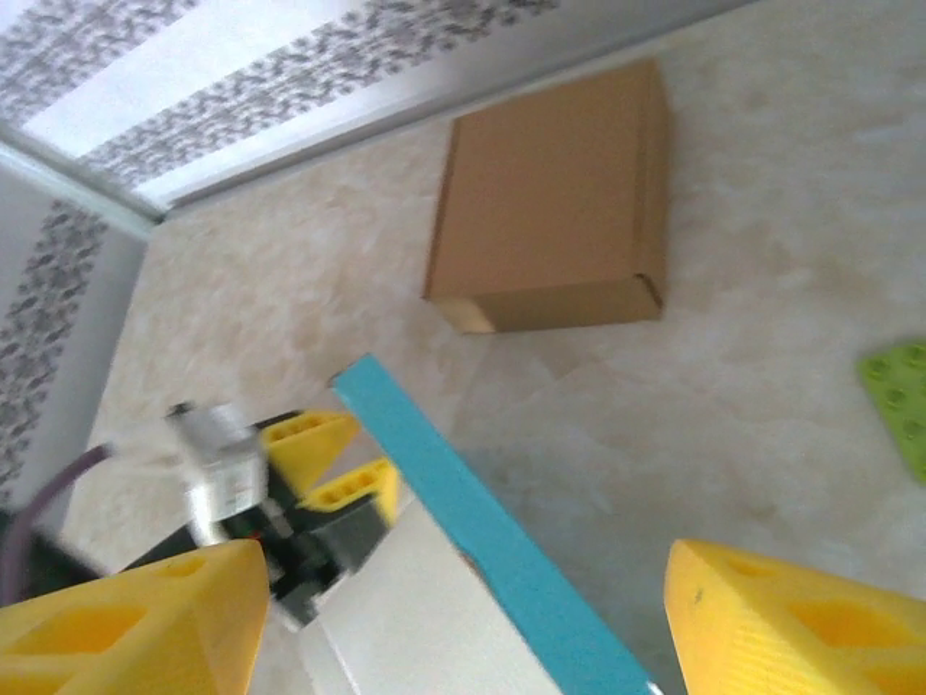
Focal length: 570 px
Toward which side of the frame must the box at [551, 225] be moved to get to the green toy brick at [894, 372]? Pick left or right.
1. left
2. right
2. right
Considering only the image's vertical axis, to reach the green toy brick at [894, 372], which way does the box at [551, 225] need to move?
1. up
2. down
2. down
